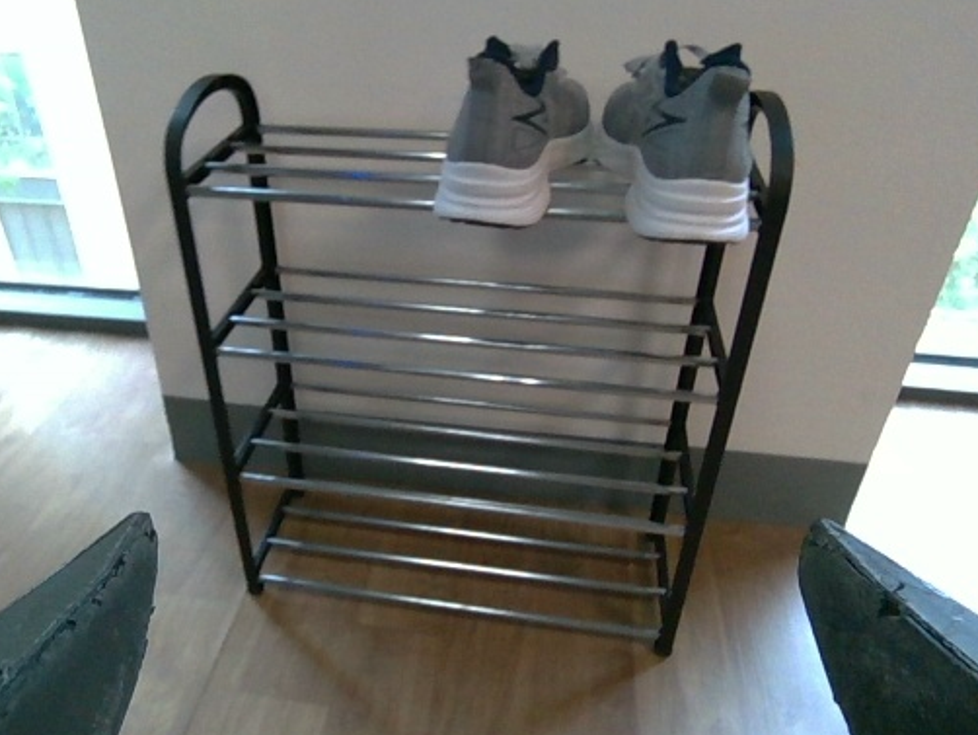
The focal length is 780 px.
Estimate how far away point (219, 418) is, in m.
0.829
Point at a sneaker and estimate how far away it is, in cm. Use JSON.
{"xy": [521, 127], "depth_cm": 52.6}
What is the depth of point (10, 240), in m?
1.529
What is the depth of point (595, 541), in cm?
97.6
